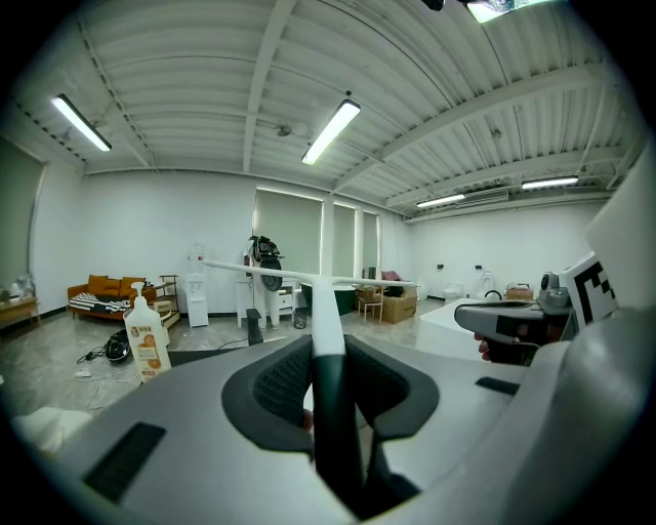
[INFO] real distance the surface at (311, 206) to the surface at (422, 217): 13.8 ft
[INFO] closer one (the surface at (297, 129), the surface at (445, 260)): the surface at (297, 129)
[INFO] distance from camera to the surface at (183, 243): 7.8 ft
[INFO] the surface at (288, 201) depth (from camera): 11.8 ft
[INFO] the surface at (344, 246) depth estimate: 14.4 ft
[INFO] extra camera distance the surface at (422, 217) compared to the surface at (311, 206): 4.3 ft
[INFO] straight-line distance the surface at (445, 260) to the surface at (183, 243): 24.0 ft
